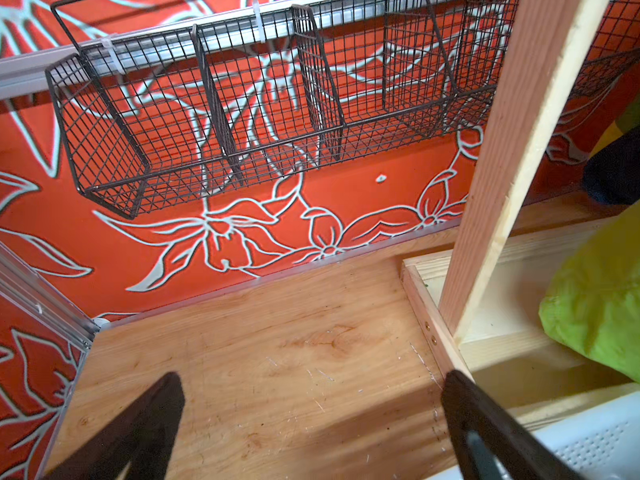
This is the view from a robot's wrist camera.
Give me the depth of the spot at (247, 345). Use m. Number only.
0.448
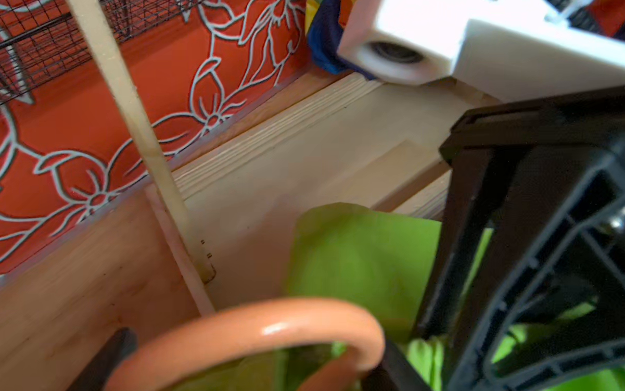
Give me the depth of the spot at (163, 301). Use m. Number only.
0.418
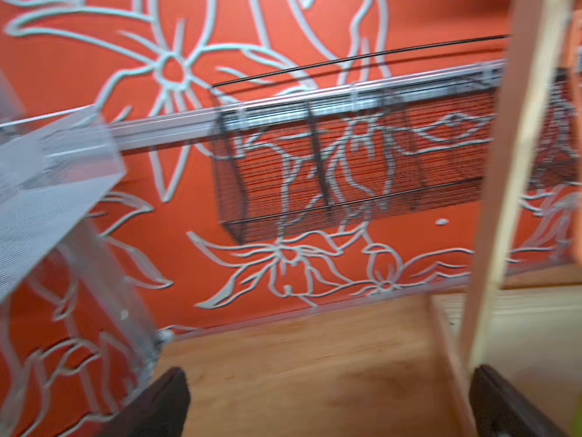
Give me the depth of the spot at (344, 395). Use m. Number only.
0.459
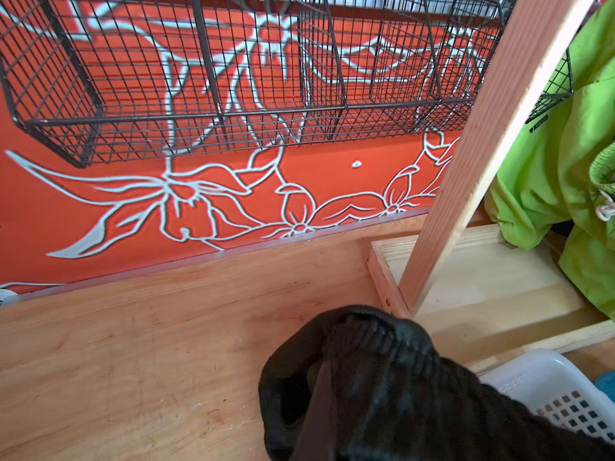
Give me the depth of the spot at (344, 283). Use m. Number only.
0.484
